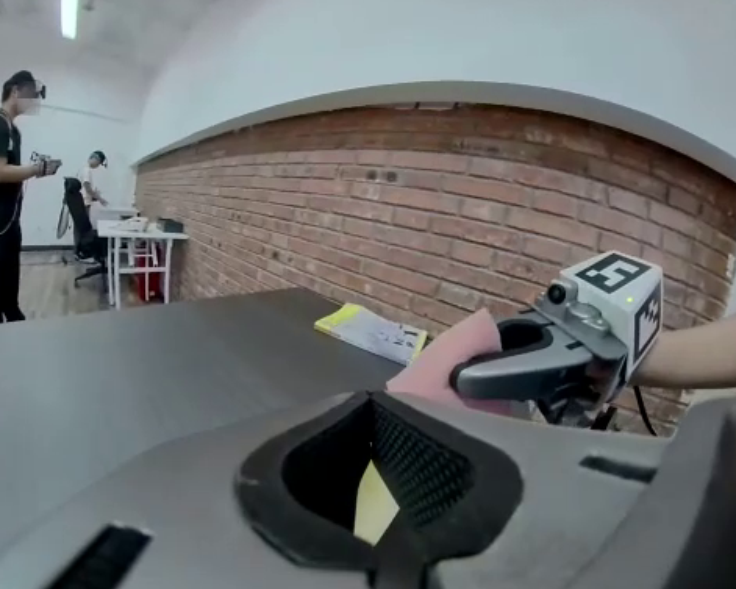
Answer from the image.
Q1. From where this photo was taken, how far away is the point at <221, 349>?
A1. Depth: 16.3 in.

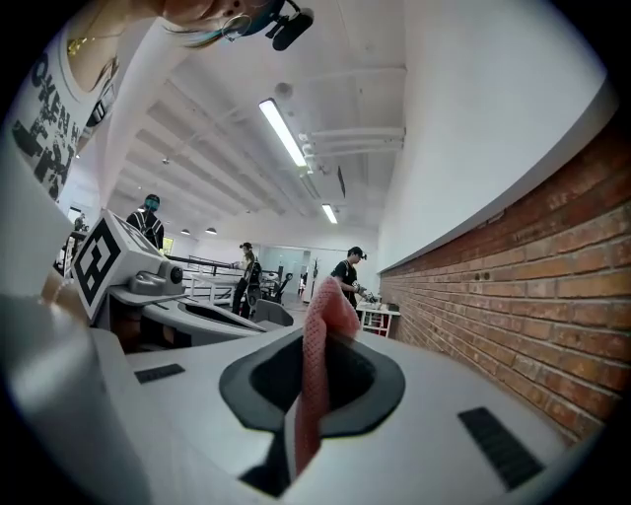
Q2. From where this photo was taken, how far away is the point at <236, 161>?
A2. Depth: 120.0 in.

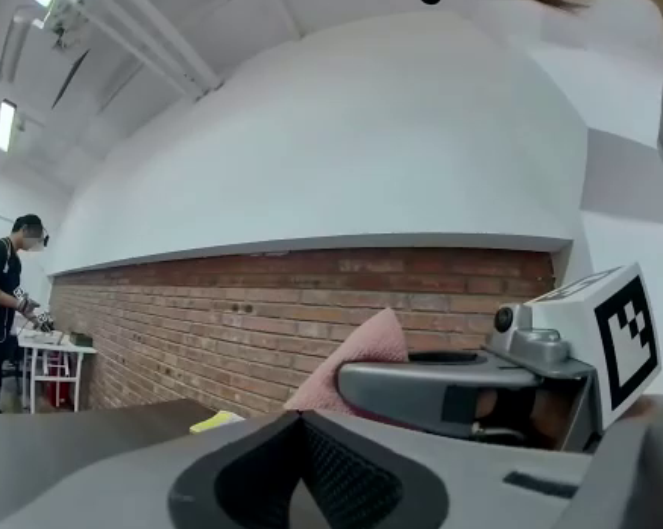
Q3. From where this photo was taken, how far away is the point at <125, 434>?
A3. Depth: 15.0 in.

